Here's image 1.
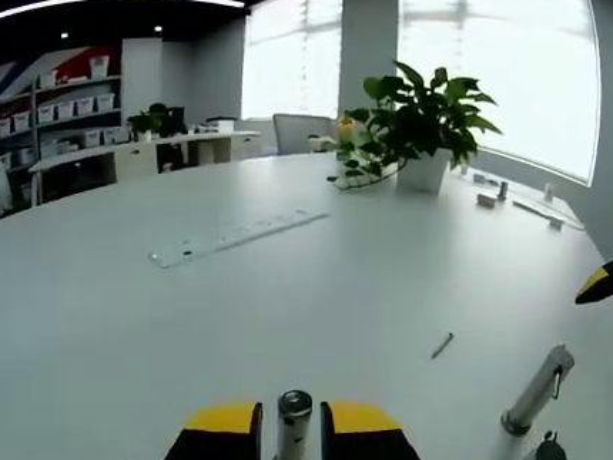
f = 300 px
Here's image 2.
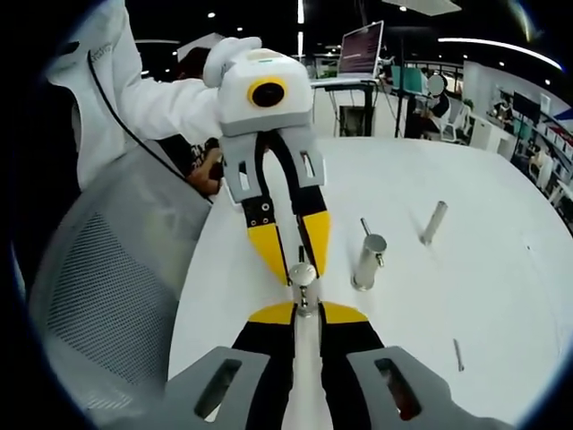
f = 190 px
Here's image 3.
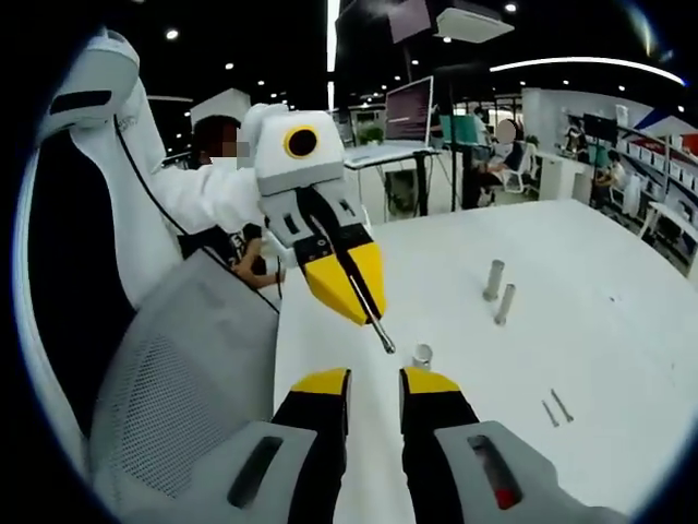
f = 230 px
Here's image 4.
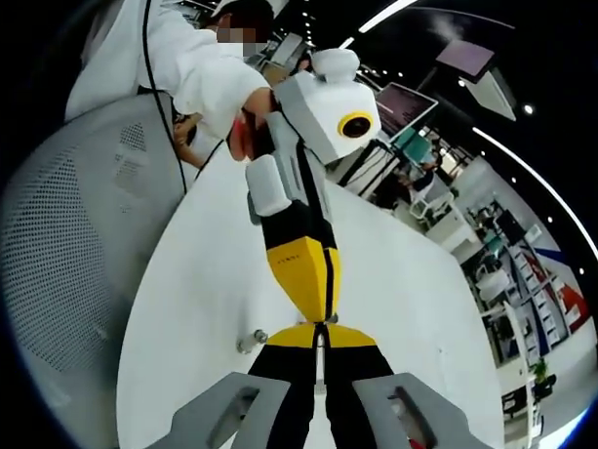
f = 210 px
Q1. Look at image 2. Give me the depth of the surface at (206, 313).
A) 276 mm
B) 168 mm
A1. B)

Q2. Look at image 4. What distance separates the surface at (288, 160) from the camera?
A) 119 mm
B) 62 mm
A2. A)

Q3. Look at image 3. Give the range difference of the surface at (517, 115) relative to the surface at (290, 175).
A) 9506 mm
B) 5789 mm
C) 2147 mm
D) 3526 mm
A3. D)

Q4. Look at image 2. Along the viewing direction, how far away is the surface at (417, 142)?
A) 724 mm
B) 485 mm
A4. B)

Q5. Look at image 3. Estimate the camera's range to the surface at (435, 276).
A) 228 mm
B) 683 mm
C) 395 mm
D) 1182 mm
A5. C)

